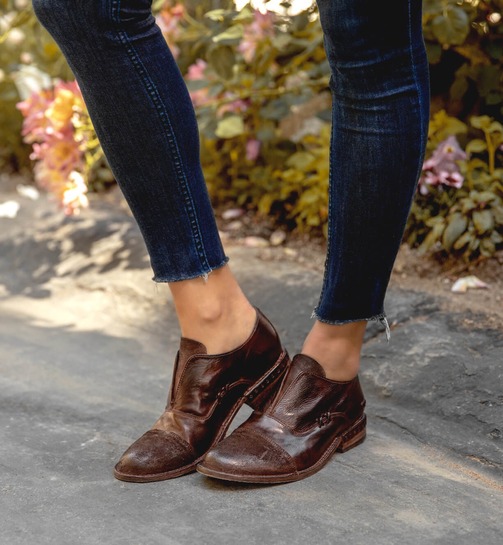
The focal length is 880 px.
Question: i need the depth for the shoe sole at pixel <247, 397>
[centimeters]
Answer: Approximately 101.9 centimetres.

Question: How far apart are the shoe sole at pixel <247, 397> and the distressed brown shoe at pixel <205, 403> in real space, point to point? [centimeters]
Answer: Approximately 6.3 centimetres.

Question: Which one is more in the foreground, pixel <421, 341> or the distressed brown shoe at pixel <205, 403>?
Answer: The distressed brown shoe at pixel <205, 403>.

Question: Find the depth of the shoe toe cap at pixel <249, 456>. [centimeters]
Answer: Approximately 92.9 centimetres.

Question: Where along the depth axis is pixel <80, 449>, counting from the camera? [centimeters]
Answer: Approximately 101.7 centimetres.

Question: In this image, is pixel <429, 371> over 60 centimetres away from the camera? (yes/no)
Answer: Yes.

